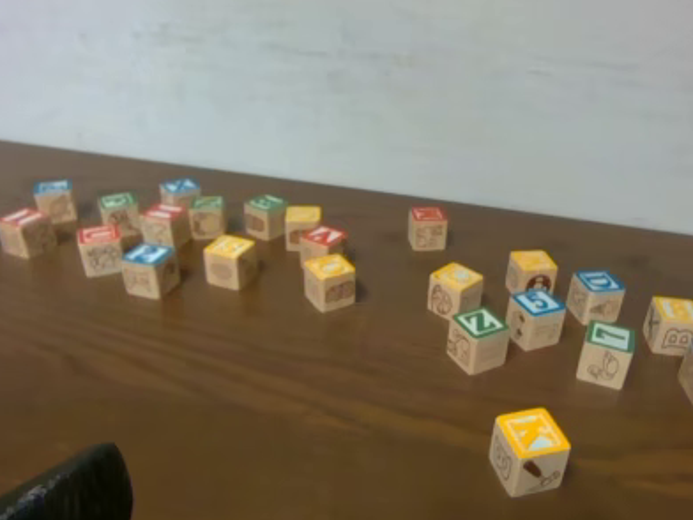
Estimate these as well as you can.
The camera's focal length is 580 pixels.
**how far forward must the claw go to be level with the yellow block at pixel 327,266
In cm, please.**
32.9

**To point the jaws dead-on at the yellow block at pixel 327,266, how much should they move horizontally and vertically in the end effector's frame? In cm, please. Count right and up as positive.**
[-6.2, -10.1]

